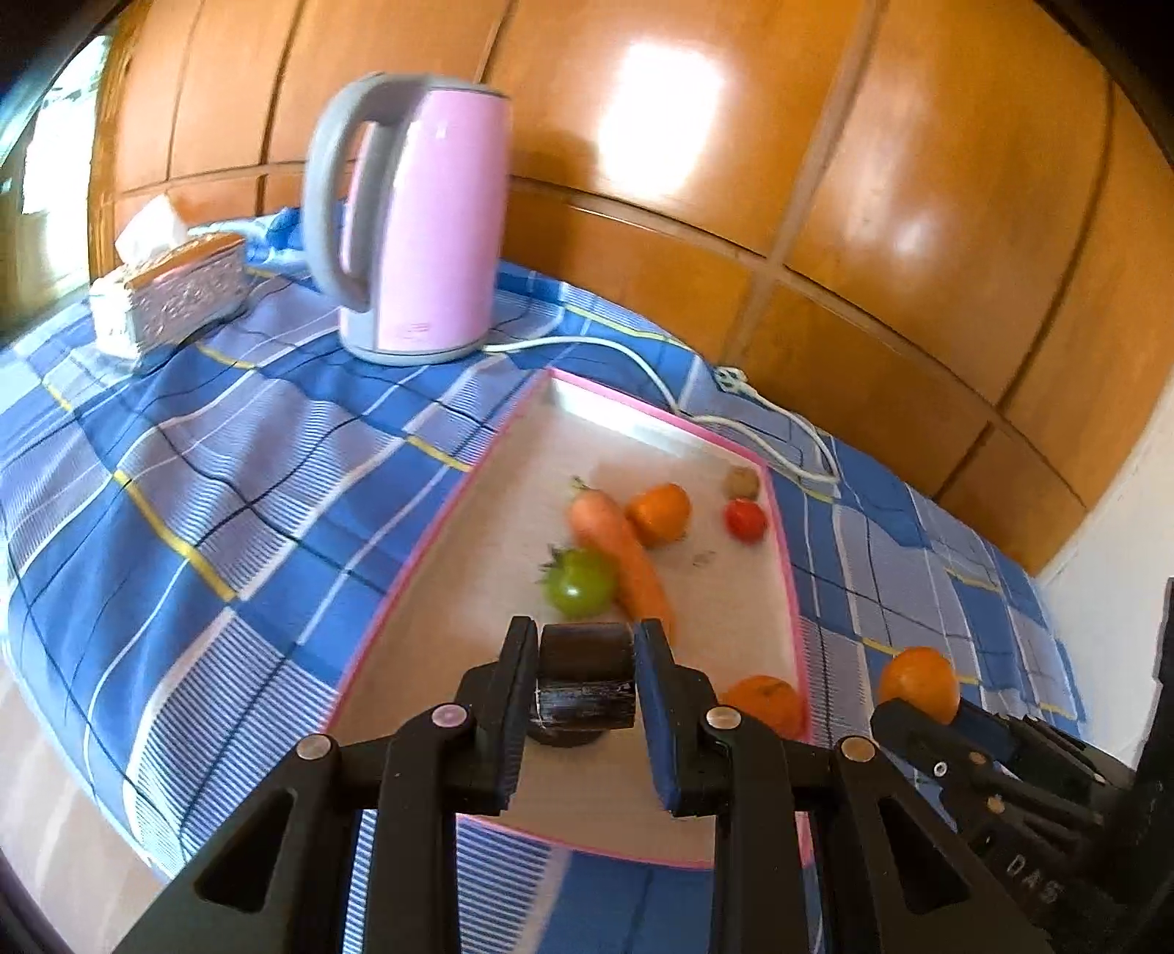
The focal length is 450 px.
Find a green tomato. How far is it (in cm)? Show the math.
Position in the image: (579, 583)
Opposite edges: (541, 583), (617, 583)
Span in pixels = 617 - 541 = 76 px
Actual span ≈ 3.5 cm
Depth = focal length × actual span / span in pixels = 450 × 3.5 / 76 = 20.7 cm
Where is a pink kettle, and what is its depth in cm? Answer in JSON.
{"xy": [417, 219], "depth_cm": 26.0}
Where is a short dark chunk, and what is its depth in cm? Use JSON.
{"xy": [585, 690], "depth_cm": 11.3}
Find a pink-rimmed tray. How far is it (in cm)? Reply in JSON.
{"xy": [499, 557], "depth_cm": 22.6}
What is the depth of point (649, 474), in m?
0.320
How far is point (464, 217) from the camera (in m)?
0.280
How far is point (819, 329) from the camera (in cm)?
44.2
